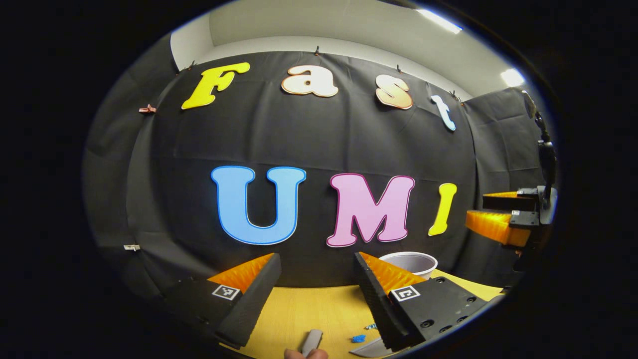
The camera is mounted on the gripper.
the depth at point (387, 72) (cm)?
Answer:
The depth is 54.7 centimeters.
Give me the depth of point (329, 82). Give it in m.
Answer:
0.502 meters, roughly.
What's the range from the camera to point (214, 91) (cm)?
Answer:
44.5 centimeters from the camera.
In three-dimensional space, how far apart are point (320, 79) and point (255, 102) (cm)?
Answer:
Around 26.8 centimeters.
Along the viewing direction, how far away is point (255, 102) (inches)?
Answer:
It's 18.2 inches away.
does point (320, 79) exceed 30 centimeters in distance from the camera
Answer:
yes
